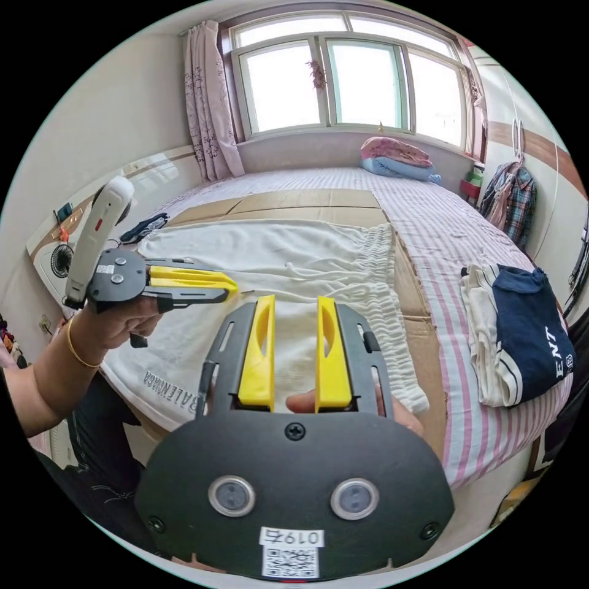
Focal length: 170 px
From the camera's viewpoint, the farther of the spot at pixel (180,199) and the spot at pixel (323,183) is the spot at pixel (180,199).
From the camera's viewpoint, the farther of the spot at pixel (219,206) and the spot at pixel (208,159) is the spot at pixel (208,159).
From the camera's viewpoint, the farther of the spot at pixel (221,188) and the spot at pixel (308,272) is the spot at pixel (221,188).
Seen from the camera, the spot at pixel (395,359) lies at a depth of 19.7 centimetres.
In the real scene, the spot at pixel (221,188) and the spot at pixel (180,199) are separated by 56.0 centimetres, point to point.
